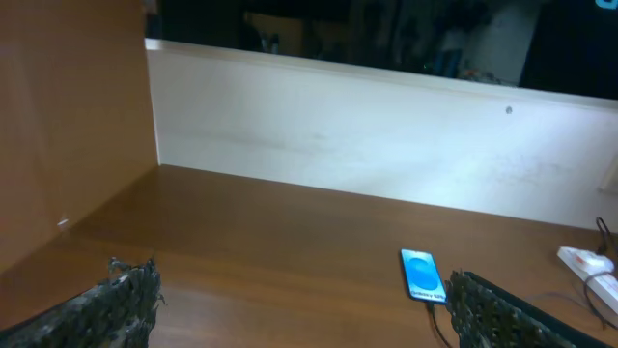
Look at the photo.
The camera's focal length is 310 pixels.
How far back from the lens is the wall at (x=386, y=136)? 95 centimetres
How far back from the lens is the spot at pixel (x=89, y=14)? 68 centimetres
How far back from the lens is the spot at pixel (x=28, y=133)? 58 centimetres
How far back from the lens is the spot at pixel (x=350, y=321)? 55 centimetres
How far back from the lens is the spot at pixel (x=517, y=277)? 72 centimetres
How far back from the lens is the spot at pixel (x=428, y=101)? 90 centimetres
